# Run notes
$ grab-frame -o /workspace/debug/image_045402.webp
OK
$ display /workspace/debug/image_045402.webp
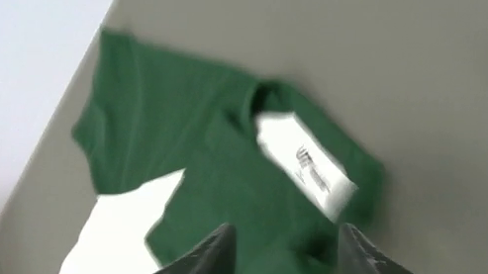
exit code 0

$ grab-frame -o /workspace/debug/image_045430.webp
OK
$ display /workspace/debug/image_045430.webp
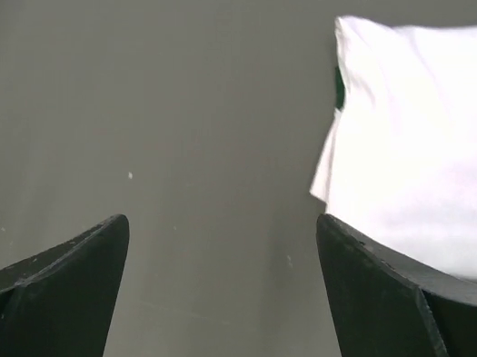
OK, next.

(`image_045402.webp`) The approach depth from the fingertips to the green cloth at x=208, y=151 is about 18.4 cm.
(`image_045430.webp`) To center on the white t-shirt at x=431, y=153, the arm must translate right.
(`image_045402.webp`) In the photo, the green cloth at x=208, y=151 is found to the left of the gripper.
